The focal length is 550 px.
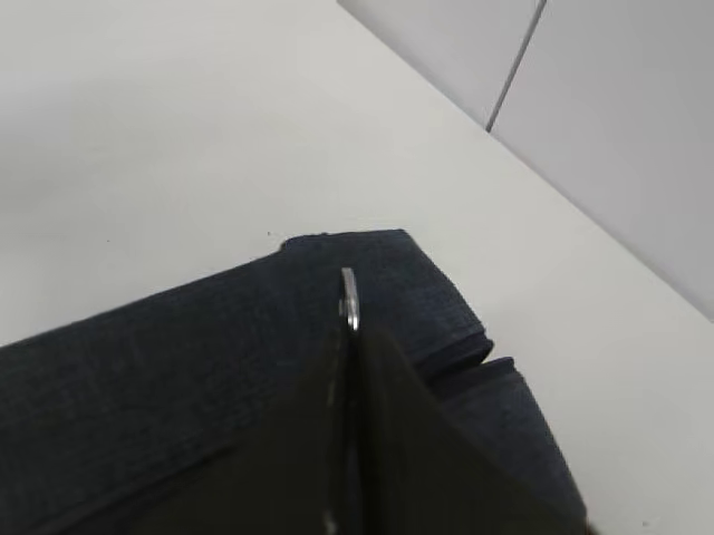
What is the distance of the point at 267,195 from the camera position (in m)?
0.45

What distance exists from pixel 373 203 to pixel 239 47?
0.865 ft

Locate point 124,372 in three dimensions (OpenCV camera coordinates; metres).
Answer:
(-0.053, 0.028, 0.124)

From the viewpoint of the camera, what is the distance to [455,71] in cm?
56.4

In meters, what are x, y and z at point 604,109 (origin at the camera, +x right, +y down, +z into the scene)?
(0.194, -0.109, 0.437)

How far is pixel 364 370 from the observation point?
0.10m

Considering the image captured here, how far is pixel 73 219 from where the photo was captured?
41.3 centimetres

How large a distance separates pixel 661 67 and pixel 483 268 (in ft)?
0.61

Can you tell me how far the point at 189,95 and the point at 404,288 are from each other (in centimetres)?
43.7

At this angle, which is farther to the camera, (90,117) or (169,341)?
(90,117)

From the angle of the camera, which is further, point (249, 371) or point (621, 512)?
point (621, 512)

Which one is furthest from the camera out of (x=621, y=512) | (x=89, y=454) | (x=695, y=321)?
(x=695, y=321)

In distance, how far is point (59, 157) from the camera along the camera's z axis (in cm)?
45.4

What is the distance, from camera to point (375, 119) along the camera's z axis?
0.54 metres

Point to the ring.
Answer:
(350,299)

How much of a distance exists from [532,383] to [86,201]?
0.35m

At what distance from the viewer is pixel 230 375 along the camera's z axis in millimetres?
132

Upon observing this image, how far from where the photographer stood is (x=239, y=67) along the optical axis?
56.9 cm
